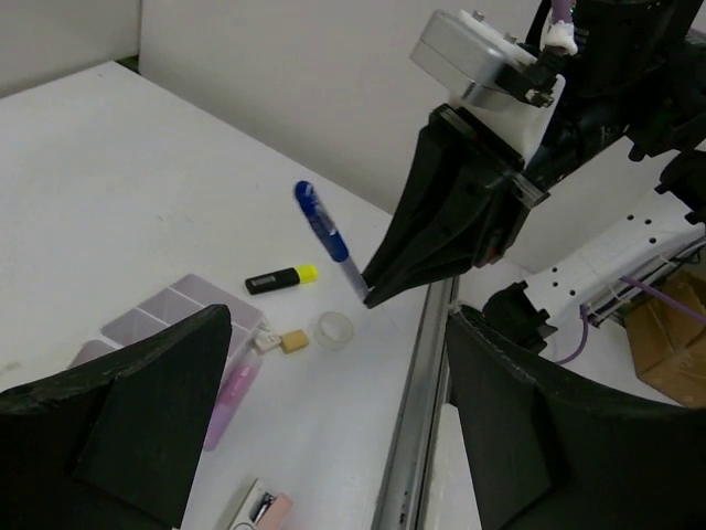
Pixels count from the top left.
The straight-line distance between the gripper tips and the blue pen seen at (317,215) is 58 millimetres.
